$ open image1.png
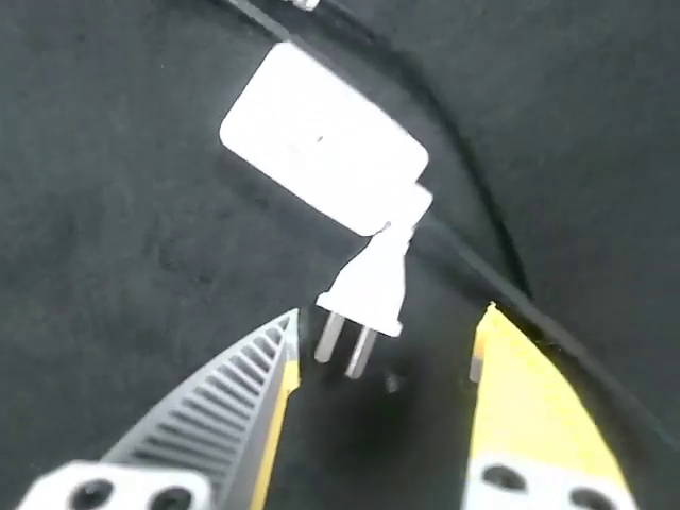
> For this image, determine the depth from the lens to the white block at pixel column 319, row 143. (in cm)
12.4
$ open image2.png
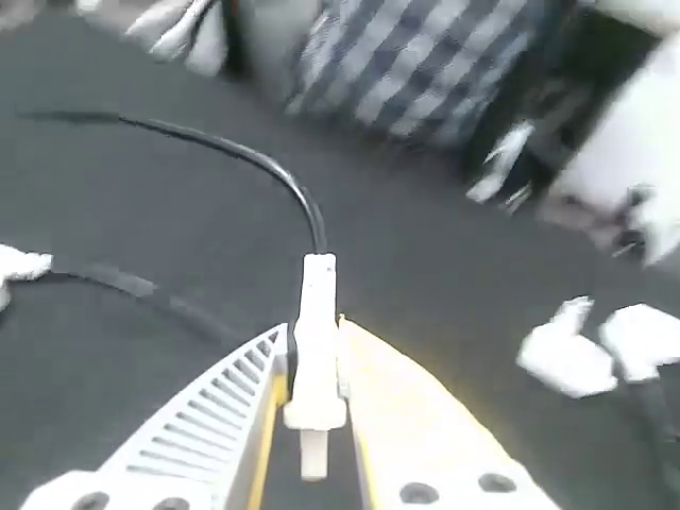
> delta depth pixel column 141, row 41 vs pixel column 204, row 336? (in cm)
20.0
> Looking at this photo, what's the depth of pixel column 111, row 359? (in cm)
27.5
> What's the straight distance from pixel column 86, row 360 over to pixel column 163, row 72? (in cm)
30.7
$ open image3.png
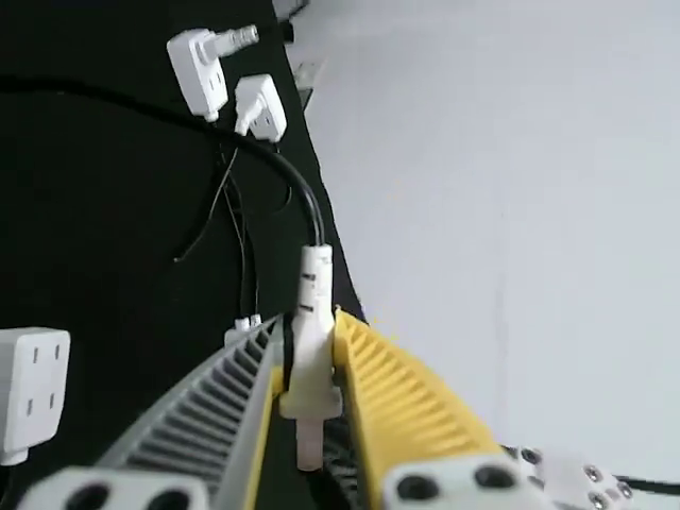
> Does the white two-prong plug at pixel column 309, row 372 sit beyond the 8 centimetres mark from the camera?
yes
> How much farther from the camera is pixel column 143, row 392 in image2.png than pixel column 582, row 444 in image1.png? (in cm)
18.7
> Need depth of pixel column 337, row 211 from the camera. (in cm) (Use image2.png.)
39.6
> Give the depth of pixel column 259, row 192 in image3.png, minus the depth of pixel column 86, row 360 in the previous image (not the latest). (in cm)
14.3
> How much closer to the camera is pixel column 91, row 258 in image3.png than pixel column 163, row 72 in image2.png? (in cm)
20.3
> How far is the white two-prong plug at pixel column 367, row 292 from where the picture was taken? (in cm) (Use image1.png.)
13.4
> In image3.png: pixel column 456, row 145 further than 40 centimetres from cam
yes
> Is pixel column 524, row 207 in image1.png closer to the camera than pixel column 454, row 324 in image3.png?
yes
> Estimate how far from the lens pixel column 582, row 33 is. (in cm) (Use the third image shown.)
96.5
